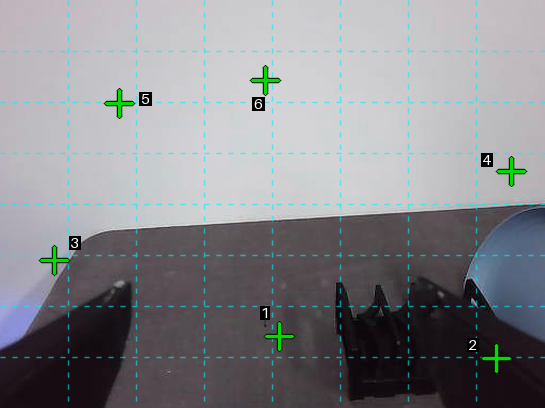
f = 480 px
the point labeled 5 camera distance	812 millimeters
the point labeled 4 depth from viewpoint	886 millimeters
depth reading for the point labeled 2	93 millimeters
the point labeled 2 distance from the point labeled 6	745 millimeters
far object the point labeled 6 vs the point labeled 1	the point labeled 6
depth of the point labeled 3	954 millimeters
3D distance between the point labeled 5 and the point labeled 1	463 millimeters
